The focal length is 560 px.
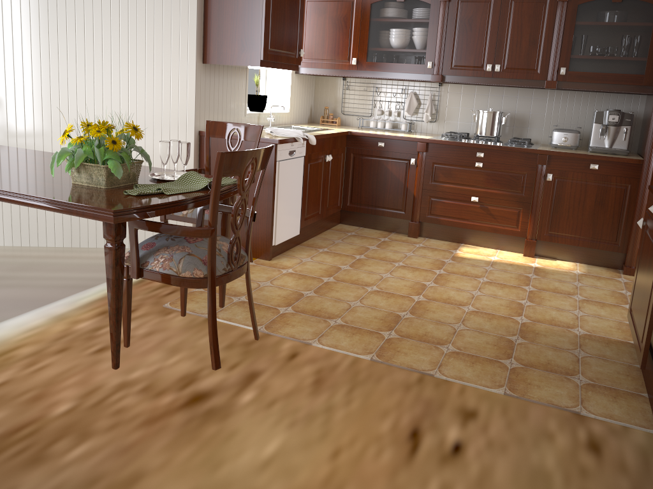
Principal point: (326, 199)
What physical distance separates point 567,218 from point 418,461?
2.84m

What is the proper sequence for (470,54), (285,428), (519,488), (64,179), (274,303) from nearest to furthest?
(519,488) < (285,428) < (64,179) < (274,303) < (470,54)

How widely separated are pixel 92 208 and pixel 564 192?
344cm

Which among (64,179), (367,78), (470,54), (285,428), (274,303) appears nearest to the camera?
(285,428)

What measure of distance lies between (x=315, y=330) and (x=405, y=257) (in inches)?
57.2

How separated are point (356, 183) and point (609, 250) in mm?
1980

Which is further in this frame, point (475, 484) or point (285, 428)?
point (285, 428)

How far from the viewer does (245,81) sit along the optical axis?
425 cm

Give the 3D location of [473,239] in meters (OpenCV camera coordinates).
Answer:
(1.16, 0.32, 4.46)

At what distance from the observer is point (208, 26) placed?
3.67 meters

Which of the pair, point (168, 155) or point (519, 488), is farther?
point (168, 155)

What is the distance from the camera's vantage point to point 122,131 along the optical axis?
2.14 metres

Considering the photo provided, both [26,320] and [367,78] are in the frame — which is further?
[367,78]

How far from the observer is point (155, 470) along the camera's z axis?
1696mm

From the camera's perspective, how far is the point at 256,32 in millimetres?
3541

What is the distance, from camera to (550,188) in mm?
4148

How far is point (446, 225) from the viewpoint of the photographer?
4.50 metres

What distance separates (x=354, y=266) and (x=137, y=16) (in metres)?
2.12

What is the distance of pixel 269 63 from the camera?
367cm

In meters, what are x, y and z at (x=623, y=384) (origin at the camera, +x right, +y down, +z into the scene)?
(1.26, 0.79, 2.39)

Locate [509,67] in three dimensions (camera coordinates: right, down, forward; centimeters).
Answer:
(138, -100, 424)

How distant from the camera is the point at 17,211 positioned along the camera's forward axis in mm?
3682

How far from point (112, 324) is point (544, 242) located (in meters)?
3.37
